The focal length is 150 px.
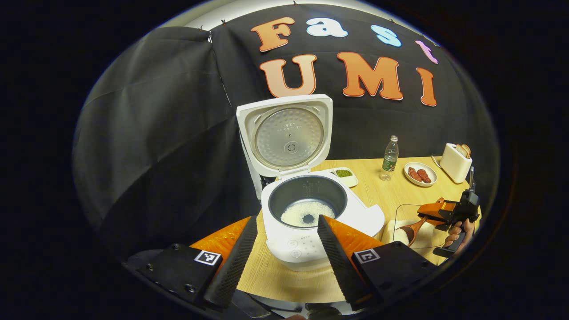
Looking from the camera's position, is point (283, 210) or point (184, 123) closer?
point (283, 210)

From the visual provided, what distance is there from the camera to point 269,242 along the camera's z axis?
22.5cm

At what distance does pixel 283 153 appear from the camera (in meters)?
0.417

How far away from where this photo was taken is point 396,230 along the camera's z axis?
27.3cm

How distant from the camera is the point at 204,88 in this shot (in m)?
0.617

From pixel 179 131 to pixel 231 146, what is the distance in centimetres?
45.2

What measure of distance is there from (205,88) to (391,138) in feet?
3.216

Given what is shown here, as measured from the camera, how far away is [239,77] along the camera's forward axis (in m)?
0.756

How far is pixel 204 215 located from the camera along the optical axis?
25.79 inches

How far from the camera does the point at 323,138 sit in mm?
406

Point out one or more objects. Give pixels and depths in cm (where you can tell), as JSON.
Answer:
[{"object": "small divided dish", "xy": [344, 175], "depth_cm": 63.5}, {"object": "white rice cooker", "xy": [306, 230], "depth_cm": 24.6}, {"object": "water bottle", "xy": [390, 158]}, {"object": "clear rice container", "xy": [430, 238]}, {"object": "toaster", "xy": [454, 162]}]

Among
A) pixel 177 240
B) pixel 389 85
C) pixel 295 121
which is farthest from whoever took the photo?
pixel 389 85

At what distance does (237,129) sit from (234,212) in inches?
27.83

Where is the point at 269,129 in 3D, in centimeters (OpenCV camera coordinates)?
(-4.1, -10.0, 35.8)

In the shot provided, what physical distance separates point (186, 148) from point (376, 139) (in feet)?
3.330

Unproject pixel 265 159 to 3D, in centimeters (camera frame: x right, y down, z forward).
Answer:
(-5.8, -1.2, 41.4)

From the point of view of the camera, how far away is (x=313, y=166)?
1.522 ft

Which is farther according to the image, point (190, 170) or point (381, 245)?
point (190, 170)
